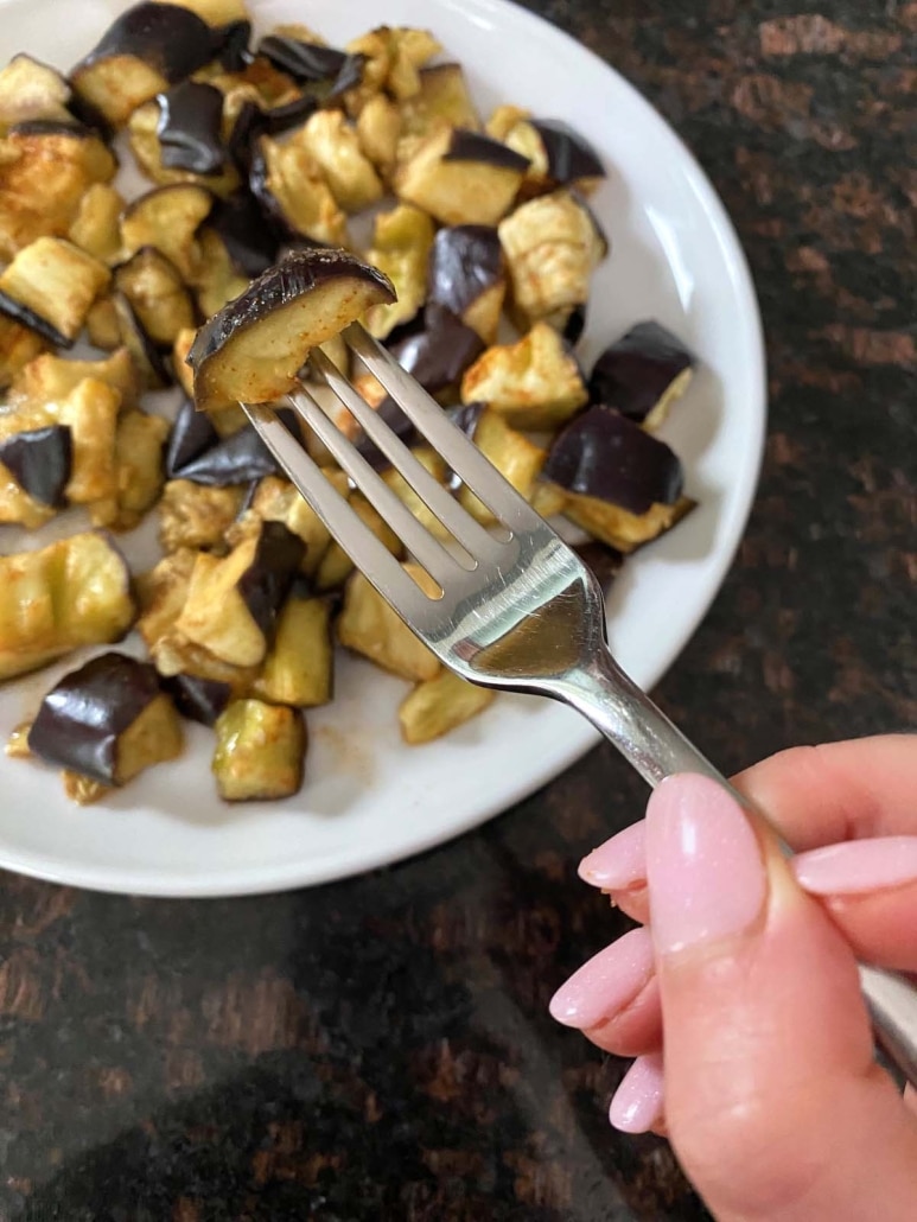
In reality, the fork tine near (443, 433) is 0.5 centimeters wide.
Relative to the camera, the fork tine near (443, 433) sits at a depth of 22.7 centimeters.
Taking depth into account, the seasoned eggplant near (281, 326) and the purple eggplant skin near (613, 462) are 7.5 centimeters apart.
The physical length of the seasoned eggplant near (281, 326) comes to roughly 3.2 centimeters.
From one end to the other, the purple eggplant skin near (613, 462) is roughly 2.6 centimeters.
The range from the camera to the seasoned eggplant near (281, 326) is 22.2 centimeters.
